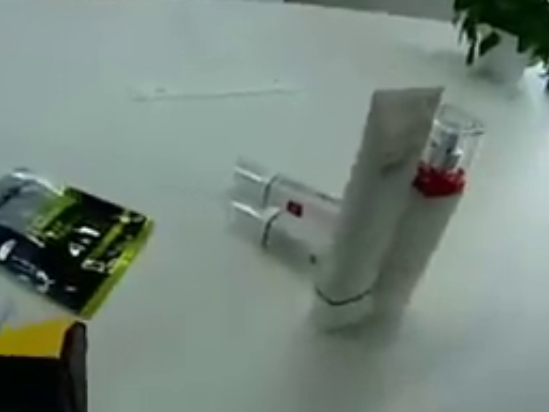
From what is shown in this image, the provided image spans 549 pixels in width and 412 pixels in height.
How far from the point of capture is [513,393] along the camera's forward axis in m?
0.288

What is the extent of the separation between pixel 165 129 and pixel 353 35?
2.413 feet

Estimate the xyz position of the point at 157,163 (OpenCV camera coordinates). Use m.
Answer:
(-0.122, -0.041, 0.459)

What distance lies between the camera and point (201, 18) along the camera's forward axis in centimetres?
94.1

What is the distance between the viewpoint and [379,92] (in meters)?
0.213

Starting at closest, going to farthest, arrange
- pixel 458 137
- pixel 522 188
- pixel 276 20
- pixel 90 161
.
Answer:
pixel 458 137 < pixel 90 161 < pixel 522 188 < pixel 276 20

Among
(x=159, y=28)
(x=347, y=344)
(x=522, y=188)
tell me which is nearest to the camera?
(x=347, y=344)

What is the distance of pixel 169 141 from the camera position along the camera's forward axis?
19.59 inches

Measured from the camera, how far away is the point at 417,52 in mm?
1065

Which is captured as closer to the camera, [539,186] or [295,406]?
[295,406]

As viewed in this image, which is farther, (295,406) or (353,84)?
(353,84)

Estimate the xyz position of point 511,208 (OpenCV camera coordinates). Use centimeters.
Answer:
(29.3, 1.2, 51.2)

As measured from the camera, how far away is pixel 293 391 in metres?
0.280

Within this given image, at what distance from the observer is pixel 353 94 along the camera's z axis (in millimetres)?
721

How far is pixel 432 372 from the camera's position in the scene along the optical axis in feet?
0.995

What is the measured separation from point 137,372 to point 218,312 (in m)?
0.078

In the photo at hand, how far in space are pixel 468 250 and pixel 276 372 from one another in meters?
0.246

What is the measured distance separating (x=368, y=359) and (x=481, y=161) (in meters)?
0.418

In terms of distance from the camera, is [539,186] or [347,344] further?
[539,186]

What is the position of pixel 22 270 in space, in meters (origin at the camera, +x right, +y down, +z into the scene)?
(-0.191, 0.057, 0.305)

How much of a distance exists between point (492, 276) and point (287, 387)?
23.6cm

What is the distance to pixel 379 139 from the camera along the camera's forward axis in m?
0.230

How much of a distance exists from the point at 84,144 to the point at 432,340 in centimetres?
39.0
